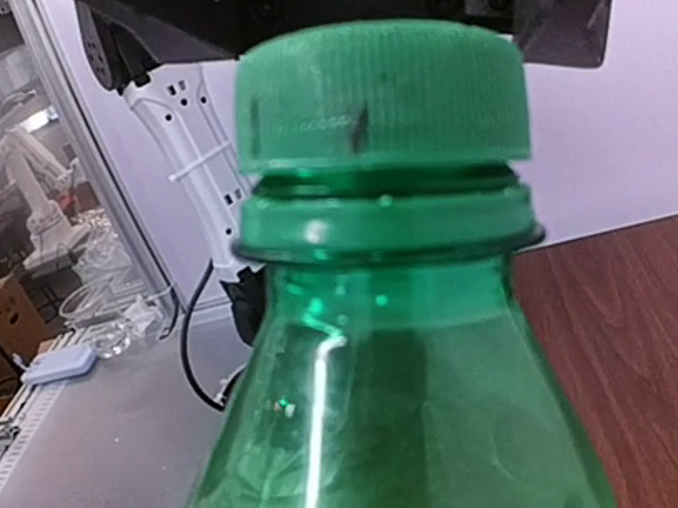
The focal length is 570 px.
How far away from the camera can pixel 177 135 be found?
45.0 cm

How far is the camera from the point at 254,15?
12.3 cm

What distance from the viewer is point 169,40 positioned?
0.314 feet

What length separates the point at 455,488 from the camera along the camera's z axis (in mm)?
54

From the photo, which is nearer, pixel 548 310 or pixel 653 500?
pixel 653 500

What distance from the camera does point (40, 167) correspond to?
4.013ft

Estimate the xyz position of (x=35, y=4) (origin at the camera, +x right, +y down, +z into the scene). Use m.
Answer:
(-0.392, -0.323, 0.610)

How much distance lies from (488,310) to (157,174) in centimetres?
71.0

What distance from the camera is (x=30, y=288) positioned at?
278.5 centimetres

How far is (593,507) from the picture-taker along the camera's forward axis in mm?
57

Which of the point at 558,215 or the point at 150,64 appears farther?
the point at 558,215

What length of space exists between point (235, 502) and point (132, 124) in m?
0.703

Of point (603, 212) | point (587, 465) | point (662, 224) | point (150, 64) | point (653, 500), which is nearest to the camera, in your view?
point (587, 465)

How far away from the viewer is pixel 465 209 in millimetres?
59

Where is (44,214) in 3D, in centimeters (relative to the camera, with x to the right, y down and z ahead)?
(-72.5, -10.6, 126.3)

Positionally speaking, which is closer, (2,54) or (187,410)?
(187,410)

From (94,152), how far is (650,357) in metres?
0.693

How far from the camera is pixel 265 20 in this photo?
0.124 meters

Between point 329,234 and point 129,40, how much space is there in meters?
0.423

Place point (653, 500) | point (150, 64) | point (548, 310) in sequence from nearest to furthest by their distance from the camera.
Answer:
point (653, 500)
point (150, 64)
point (548, 310)

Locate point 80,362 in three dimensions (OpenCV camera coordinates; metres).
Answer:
(-0.382, 0.153, 0.764)

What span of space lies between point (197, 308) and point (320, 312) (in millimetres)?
763

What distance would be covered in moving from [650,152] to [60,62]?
75.2 cm
